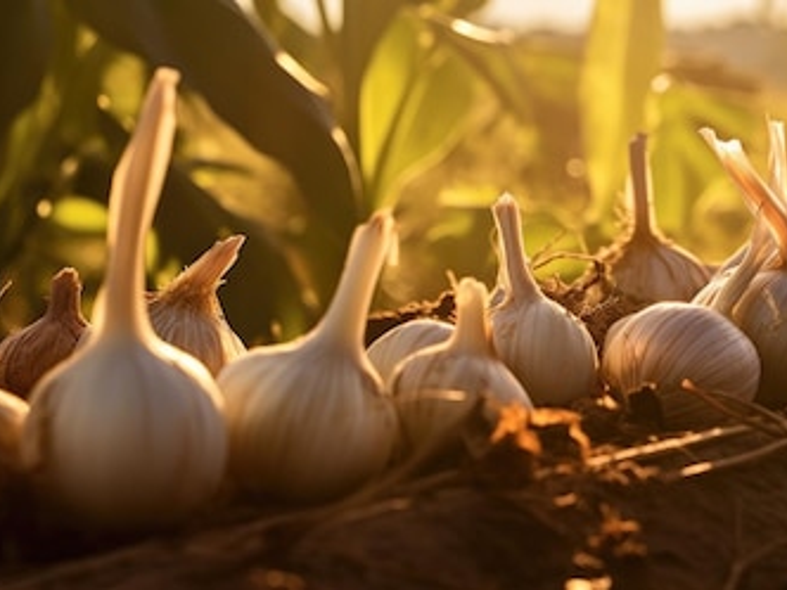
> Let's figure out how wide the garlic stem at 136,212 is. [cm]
approximately 1.2 cm
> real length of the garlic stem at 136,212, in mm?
approximately 73 mm
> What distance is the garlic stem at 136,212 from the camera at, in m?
approximately 0.750 m
